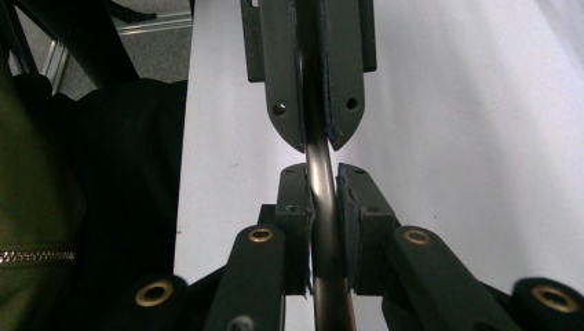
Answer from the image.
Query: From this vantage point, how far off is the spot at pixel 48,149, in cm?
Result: 20.6 cm
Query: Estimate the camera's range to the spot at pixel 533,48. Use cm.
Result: 18.2 cm
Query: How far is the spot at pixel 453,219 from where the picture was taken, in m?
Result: 0.146 m
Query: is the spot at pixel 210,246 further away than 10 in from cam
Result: no
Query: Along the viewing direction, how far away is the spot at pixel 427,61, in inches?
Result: 7.3 in
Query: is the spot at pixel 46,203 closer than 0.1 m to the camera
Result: no
